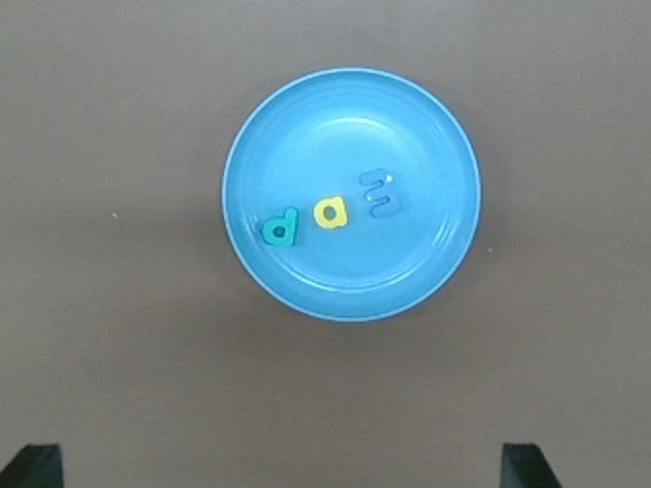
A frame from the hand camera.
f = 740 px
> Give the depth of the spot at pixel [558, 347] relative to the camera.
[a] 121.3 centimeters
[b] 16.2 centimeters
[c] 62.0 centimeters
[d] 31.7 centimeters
c
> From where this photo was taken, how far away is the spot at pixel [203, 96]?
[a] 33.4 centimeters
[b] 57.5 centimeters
b
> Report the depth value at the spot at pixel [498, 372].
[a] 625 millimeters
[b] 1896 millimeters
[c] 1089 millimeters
a
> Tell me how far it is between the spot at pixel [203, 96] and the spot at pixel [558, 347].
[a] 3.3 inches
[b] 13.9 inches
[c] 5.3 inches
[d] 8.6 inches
b
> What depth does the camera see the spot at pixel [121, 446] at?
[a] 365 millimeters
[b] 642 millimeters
b
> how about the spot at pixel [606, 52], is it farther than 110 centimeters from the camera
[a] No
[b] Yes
a
